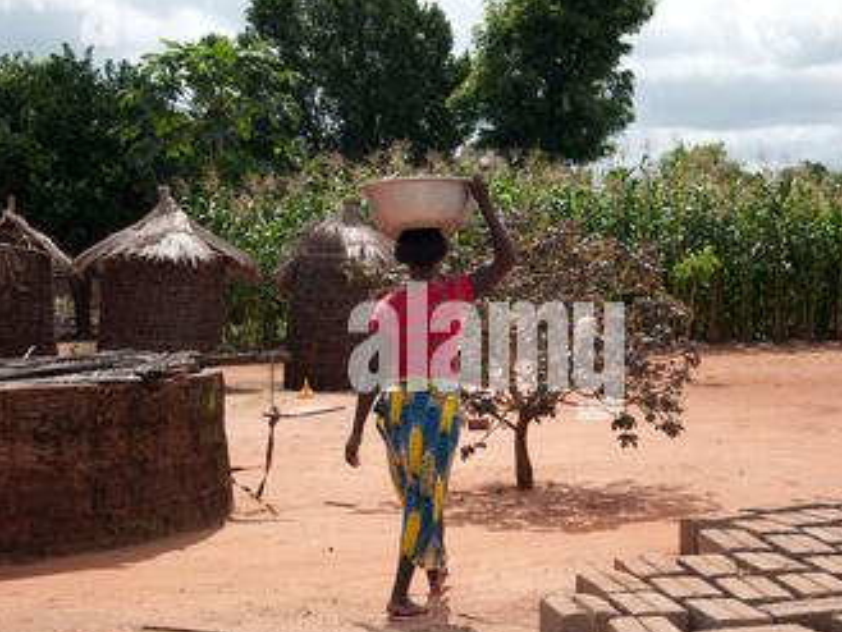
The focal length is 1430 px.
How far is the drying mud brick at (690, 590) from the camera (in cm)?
472.7
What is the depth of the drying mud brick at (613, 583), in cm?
490.2
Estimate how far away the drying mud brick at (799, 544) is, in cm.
527.7
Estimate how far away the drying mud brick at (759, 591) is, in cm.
468.4
